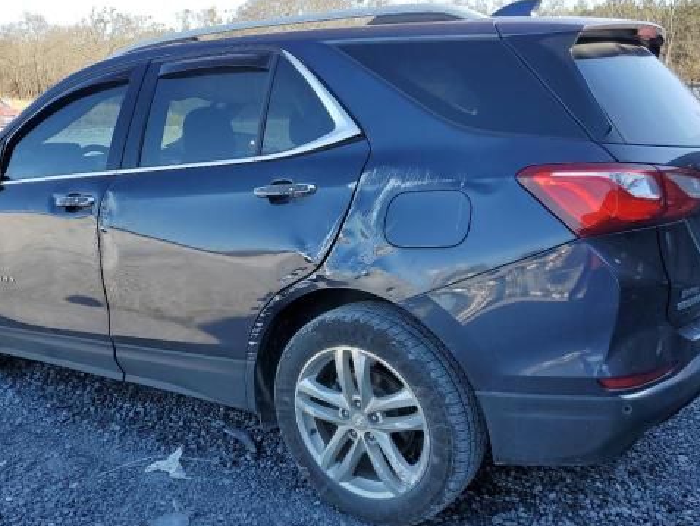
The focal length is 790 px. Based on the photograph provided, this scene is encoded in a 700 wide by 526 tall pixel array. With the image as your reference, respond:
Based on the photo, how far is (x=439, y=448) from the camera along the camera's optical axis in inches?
104

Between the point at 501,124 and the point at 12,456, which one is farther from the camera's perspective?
the point at 12,456

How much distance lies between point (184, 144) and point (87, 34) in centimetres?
5515

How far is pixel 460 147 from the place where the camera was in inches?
101

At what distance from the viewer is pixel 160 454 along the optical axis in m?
3.43

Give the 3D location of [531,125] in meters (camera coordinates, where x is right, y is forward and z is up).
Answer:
(0.57, 2.53, 0.43)

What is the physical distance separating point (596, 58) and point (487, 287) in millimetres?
917

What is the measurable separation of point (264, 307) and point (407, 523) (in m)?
0.93

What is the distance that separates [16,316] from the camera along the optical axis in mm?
3837

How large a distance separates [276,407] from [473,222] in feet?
3.65

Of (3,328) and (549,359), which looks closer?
(549,359)

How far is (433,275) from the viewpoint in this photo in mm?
2537

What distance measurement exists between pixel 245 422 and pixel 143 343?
0.69 metres

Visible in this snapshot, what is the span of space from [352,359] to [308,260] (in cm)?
38

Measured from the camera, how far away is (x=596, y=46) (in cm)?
279

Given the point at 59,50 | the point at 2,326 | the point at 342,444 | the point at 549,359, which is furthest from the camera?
the point at 59,50

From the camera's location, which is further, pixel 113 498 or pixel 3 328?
pixel 3 328

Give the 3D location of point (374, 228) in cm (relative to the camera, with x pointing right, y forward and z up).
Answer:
(8, 263, 11)

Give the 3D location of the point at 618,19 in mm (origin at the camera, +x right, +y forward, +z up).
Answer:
(969, 2923, 878)

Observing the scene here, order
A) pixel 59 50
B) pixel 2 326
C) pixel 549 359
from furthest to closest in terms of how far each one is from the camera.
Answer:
1. pixel 59 50
2. pixel 2 326
3. pixel 549 359

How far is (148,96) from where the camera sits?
3417mm

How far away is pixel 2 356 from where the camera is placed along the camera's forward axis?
4.52 meters

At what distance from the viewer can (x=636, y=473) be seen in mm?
3235
